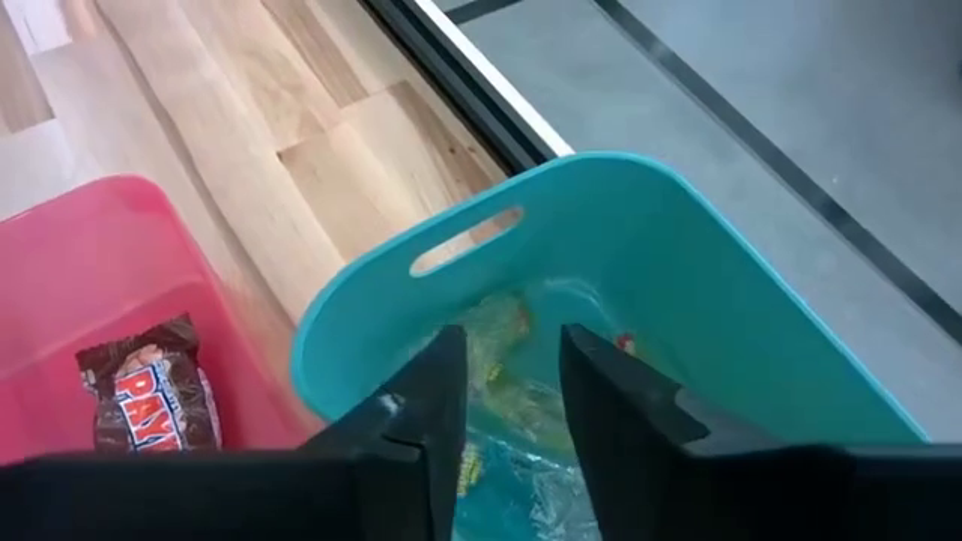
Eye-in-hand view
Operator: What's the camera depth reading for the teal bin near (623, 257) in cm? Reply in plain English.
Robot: The range from the camera to the teal bin near (623, 257) is 20.9 cm.
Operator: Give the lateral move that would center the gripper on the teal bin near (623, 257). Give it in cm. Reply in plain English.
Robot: The lateral offset of the teal bin near (623, 257) from the gripper fingertips is 5.1 cm right.
